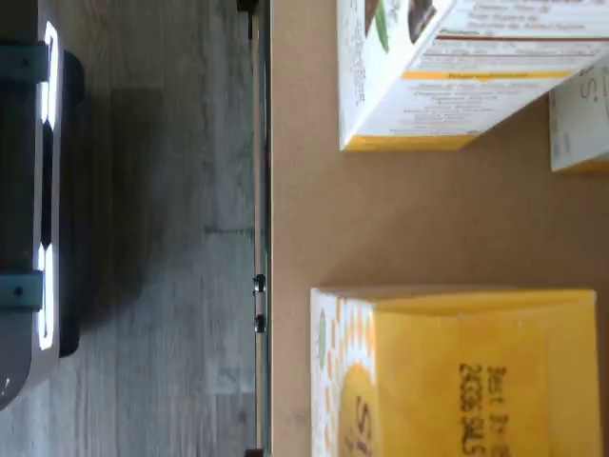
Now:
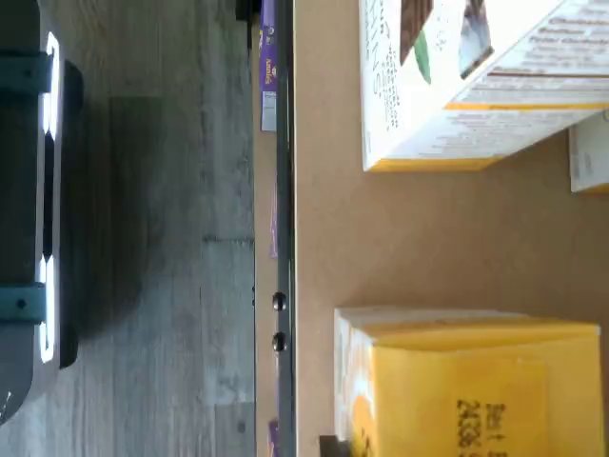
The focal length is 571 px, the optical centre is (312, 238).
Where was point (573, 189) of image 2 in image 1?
[553, 169]
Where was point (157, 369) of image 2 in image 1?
[159, 360]
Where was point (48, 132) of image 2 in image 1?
[46, 122]
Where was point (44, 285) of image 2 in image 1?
[42, 272]
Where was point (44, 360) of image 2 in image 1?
[42, 347]
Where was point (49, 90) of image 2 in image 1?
[47, 80]
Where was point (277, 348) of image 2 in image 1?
[258, 330]
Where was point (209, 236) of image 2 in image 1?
[210, 227]
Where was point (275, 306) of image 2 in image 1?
[256, 288]
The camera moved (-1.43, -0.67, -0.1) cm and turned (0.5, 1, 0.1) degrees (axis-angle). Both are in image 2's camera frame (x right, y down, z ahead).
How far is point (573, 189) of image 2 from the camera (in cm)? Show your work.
Match in image 1: (553, 169)
Lens distortion: small
Without the rotation = (553, 169) rotated by (-0.5, -1, -0.1) degrees = (541, 174)
Disparity in x = 541 - 573 = -32 px
Pixels from centre = 541 - 312 = 229 px
Depth = (focal length × move right - pixels from centre × move ahead) / disparity = (571 × (-1.43) - 229 × (-0.1)) / (-32) = (-816.53 - (-22.9)) / (-32) = -793.63 / (-32) = 24.8 cm
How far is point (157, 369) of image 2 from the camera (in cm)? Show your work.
Match in image 1: (159, 360)
Lens distortion: small
Without the rotation = (159, 360) rotated by (-0.5, -1, -0.1) degrees = (148, 366)
Disparity in x = 148 - 157 = -9 px, too small to triangulate
Depth by eye ≈ 93.7 cm
